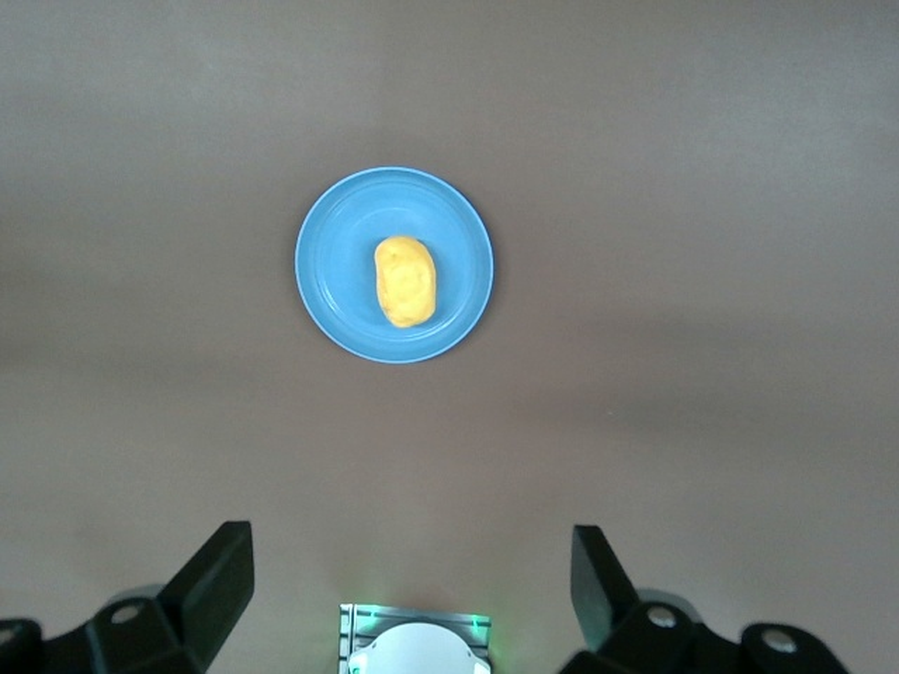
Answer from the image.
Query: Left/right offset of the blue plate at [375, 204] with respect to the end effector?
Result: 6.3 cm left
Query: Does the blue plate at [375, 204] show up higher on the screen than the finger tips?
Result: yes
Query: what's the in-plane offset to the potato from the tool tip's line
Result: 2.9 cm left; 8.0 cm up
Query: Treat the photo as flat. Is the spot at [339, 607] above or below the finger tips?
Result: below
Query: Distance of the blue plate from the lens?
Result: 54.5 cm
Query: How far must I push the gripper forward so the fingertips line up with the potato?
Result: 37.1 cm
